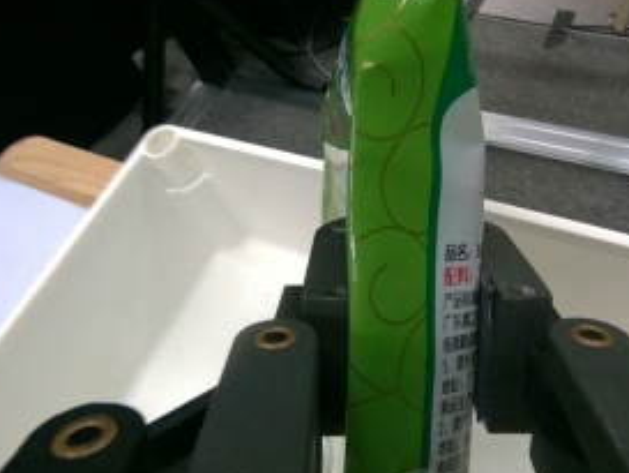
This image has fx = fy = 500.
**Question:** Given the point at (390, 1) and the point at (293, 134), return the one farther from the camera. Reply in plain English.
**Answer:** Of the pair the point at (390, 1) and the point at (293, 134), the one farther out is the point at (293, 134).

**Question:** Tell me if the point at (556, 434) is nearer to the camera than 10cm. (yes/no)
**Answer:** yes

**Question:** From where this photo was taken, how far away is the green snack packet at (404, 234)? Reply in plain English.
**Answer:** Relative to the camera, the green snack packet at (404, 234) sits at a depth of 7.4cm.

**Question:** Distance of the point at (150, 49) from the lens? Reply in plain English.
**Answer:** Looking through the camera, the point at (150, 49) is about 134.7cm away.

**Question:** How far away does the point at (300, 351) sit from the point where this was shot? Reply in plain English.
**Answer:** The depth at the point at (300, 351) is 7.0cm.

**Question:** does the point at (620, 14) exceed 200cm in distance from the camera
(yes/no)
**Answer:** no

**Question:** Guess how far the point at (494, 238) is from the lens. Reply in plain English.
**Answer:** The point at (494, 238) lies at roughly 9.4cm from the camera.

